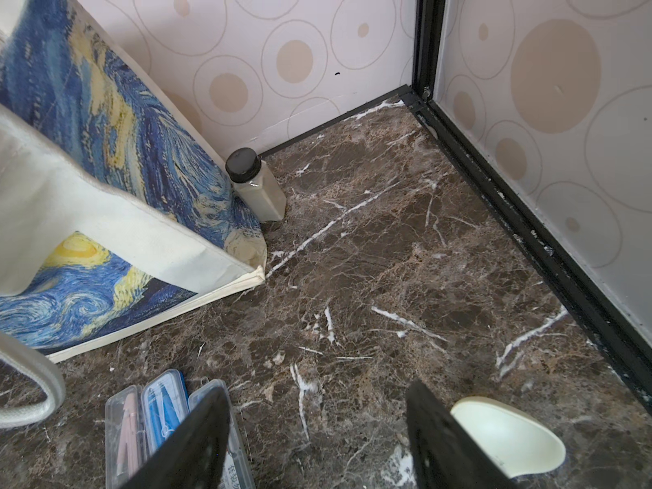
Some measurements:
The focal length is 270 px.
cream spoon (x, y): (505, 437)
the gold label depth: No gold label visible
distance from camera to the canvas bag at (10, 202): 14.4 cm
